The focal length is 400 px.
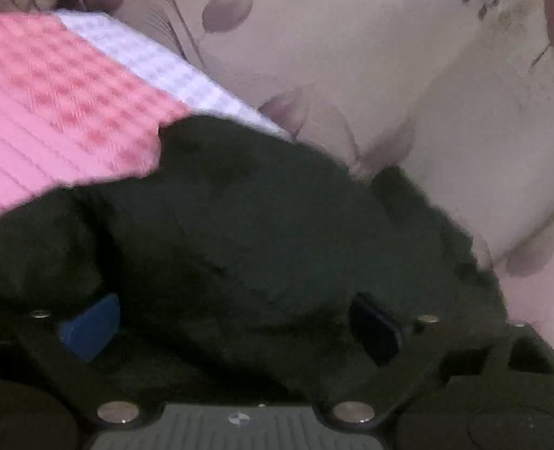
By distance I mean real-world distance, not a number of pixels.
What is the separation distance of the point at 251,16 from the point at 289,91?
103 millimetres

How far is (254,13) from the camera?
1.409 feet

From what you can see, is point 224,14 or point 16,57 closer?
point 16,57

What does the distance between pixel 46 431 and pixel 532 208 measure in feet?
1.798

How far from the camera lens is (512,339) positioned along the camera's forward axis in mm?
83

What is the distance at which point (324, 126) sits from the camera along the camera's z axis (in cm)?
47.5

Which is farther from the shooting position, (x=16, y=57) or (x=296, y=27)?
(x=296, y=27)

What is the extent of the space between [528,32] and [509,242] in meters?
0.276

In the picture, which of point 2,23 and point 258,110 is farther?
point 258,110

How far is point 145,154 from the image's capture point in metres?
0.265

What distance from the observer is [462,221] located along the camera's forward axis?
0.477 metres

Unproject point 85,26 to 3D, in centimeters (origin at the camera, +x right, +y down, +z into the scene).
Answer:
(-20.7, -21.8, 36.4)

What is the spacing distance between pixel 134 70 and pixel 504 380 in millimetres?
395

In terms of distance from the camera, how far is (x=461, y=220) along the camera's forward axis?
0.476 meters

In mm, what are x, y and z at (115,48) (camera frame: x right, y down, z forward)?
(-169, -187, 369)

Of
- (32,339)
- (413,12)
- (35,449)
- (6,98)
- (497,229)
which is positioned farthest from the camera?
(497,229)

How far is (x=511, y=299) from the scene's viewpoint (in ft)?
1.636

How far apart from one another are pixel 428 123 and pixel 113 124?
0.334 m

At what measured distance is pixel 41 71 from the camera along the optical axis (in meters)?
0.255

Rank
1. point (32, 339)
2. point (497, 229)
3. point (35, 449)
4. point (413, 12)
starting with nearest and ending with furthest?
point (35, 449)
point (32, 339)
point (413, 12)
point (497, 229)

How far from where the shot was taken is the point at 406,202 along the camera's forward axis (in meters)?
0.379

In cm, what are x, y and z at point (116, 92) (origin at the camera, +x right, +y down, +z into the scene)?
(-13.4, -11.1, 30.4)

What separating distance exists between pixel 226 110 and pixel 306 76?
4.32 inches
